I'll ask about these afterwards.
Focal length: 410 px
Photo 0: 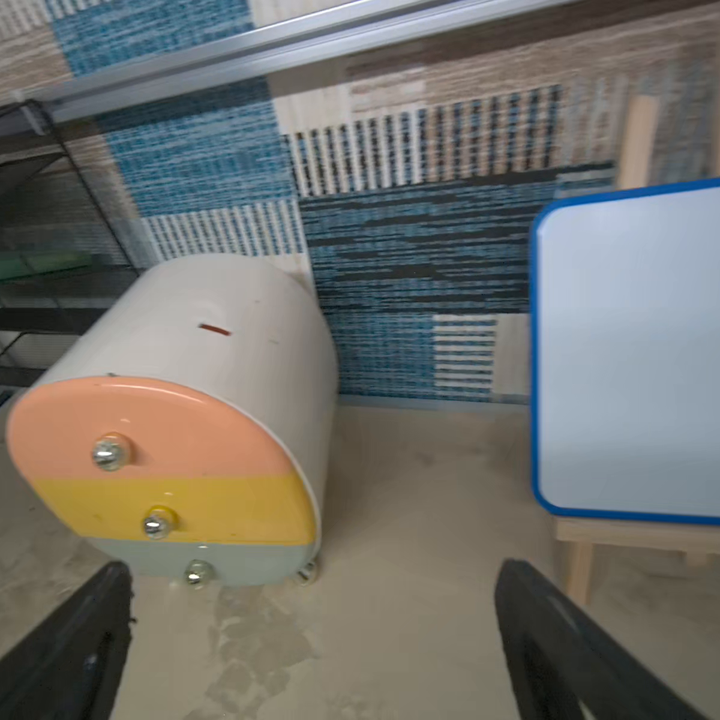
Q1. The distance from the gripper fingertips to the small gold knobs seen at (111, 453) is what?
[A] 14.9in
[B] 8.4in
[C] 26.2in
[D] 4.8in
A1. [B] 8.4in

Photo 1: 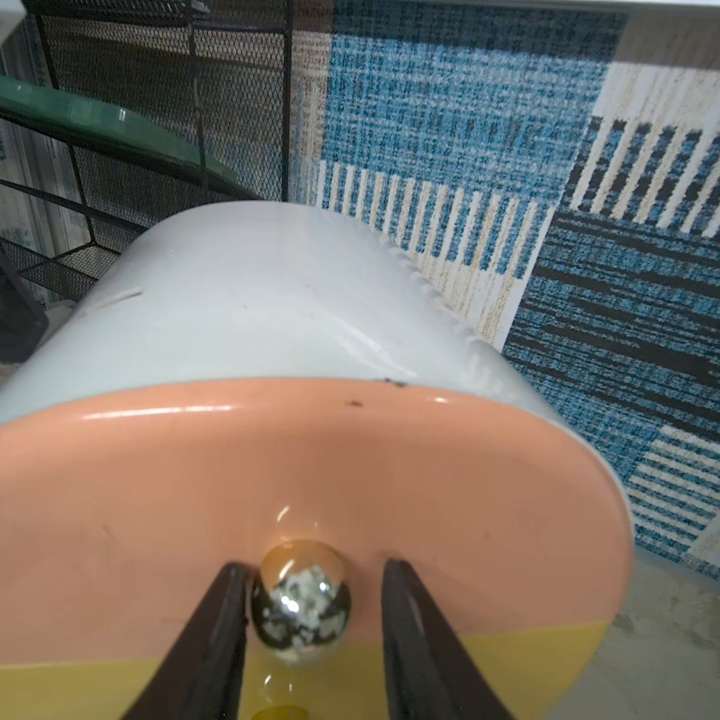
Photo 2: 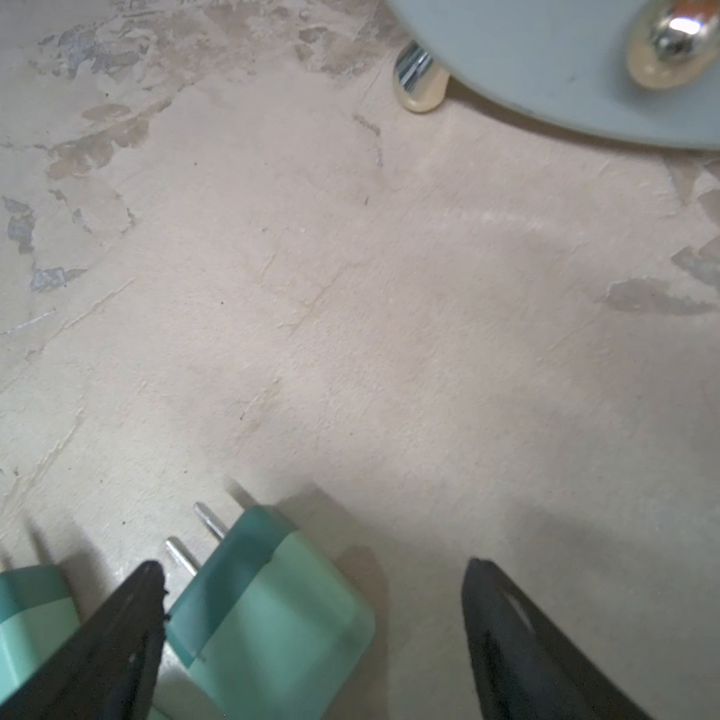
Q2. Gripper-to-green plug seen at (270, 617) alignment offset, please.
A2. Left: 0.5in, down: 0.4in

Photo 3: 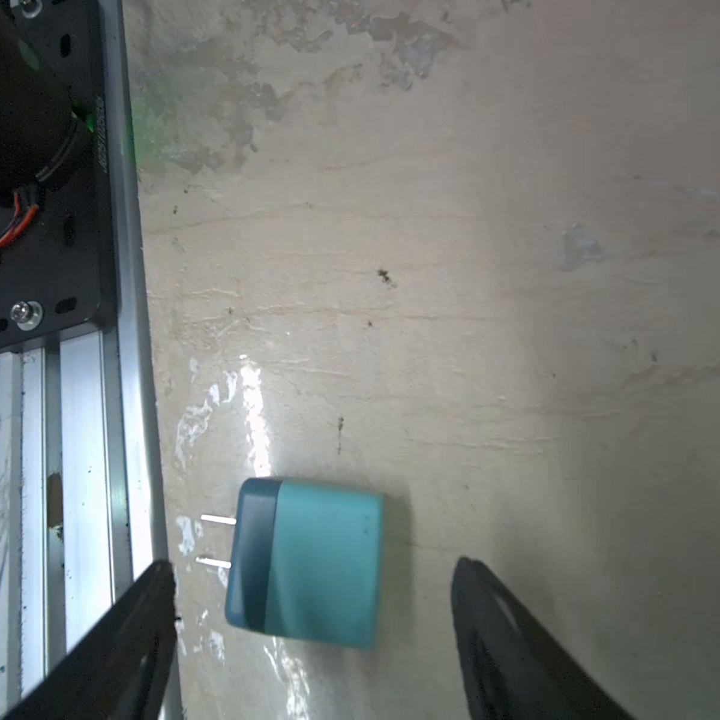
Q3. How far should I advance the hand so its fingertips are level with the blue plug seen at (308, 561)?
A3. 0.8in

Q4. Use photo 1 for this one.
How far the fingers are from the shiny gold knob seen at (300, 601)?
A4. 0.4in

